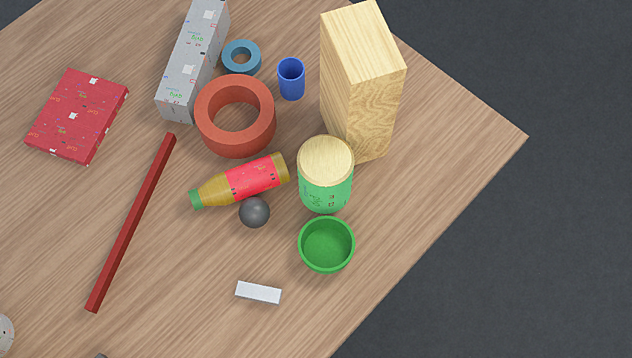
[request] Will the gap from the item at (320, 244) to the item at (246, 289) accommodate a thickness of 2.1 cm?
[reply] yes
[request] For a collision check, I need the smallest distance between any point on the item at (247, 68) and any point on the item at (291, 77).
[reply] 4.4 cm
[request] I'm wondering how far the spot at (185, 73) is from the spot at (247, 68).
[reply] 10.0 cm
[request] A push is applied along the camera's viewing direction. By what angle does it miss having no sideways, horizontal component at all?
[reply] 23 degrees
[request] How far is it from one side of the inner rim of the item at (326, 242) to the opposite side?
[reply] 6.9 cm
